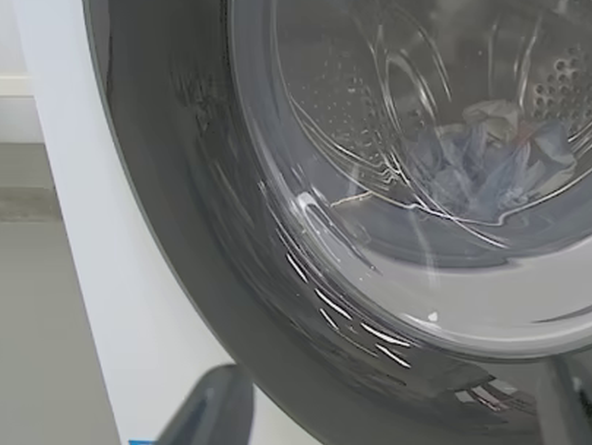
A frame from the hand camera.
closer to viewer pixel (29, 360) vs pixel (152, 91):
pixel (152, 91)
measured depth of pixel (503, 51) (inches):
18.0
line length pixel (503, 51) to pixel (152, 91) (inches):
8.7
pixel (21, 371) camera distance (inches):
37.3
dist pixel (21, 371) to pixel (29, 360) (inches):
0.9
